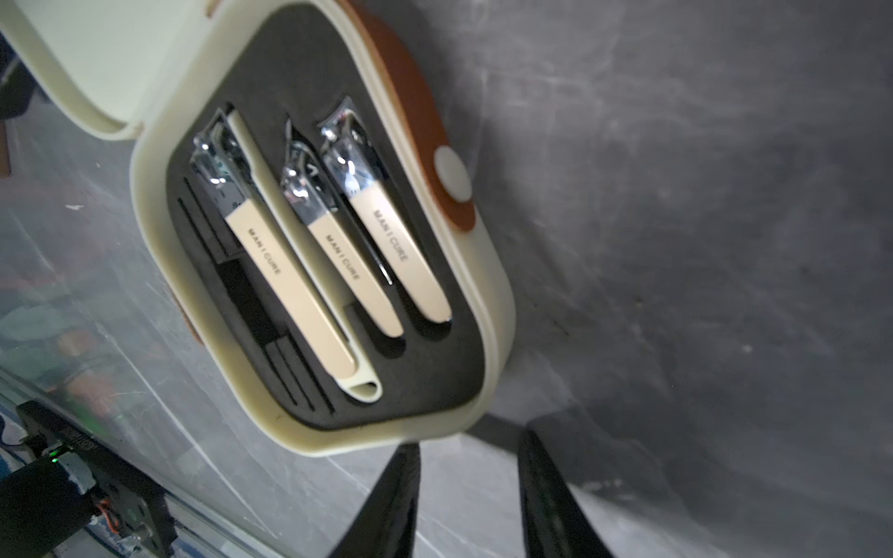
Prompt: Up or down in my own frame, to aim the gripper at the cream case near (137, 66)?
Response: The gripper should go up.

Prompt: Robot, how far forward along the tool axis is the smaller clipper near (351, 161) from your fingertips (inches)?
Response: 0.4in in the pointing direction.

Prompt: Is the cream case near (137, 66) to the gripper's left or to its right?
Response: Should be left.

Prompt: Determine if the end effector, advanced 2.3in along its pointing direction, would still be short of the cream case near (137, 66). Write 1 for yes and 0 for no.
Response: 0

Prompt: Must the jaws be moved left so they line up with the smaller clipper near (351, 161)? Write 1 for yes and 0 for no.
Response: 1

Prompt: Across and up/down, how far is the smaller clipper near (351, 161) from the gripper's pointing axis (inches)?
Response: Go 0.9in left and 3.1in up.

